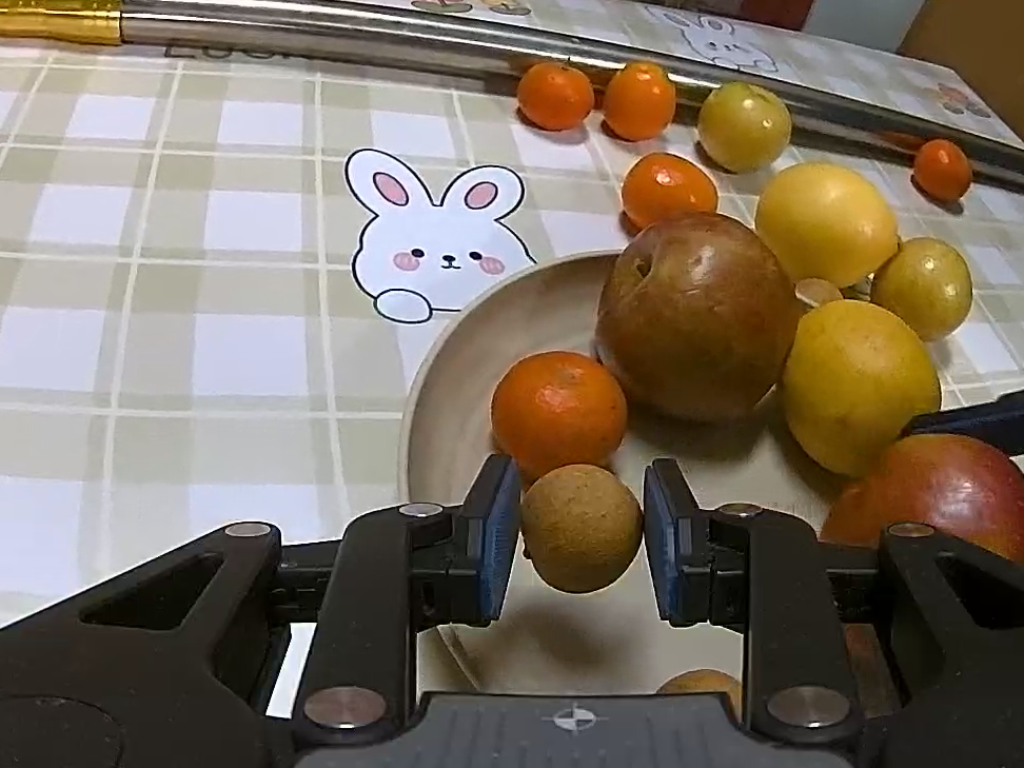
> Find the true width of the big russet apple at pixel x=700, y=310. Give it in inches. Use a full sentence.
A gripper closing on the big russet apple at pixel x=700, y=310 needs an opening of about 2.3 inches.
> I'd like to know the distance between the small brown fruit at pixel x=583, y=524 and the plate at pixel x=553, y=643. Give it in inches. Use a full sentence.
Measured point to point, the small brown fruit at pixel x=583, y=524 and the plate at pixel x=553, y=643 are 2.7 inches apart.
